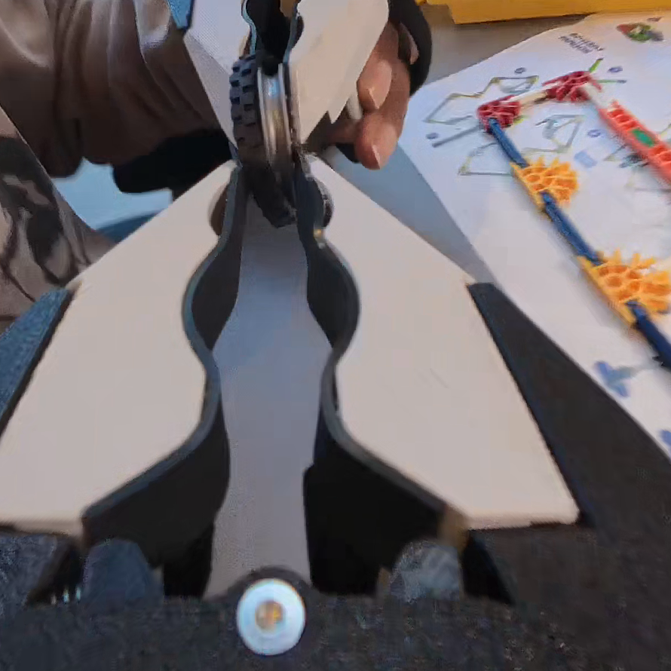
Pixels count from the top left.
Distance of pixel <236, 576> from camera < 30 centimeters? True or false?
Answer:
true
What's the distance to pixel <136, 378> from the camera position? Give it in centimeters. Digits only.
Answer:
7.9
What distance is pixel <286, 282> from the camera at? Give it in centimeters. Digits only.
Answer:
31.0
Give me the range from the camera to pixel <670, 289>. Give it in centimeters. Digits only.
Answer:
24.1
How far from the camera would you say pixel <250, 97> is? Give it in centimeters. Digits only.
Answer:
14.2
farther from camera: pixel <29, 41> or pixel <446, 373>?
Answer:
pixel <29, 41>
